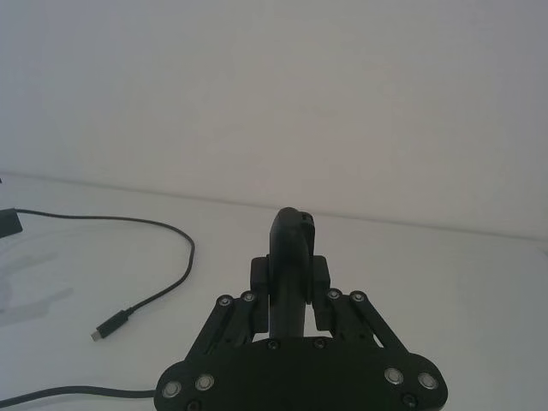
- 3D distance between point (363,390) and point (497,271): 0.406 m.
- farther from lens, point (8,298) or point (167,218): Point (167,218).
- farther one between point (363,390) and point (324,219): Point (324,219).
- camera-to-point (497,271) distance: 0.414 m.
